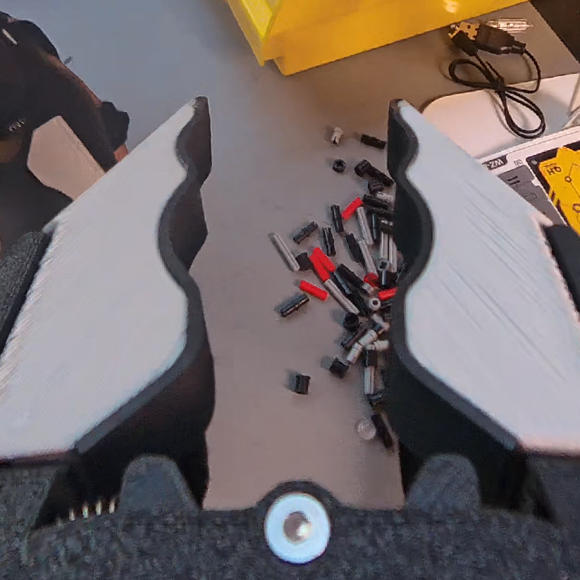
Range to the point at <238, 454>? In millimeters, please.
290 millimeters or so.

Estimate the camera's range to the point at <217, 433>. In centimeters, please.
Somewhere near 29.1 centimeters.

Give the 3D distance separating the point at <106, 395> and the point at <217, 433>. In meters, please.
approx 0.225 meters

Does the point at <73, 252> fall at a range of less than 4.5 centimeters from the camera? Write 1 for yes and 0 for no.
0

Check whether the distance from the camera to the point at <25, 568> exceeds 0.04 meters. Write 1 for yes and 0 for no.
1

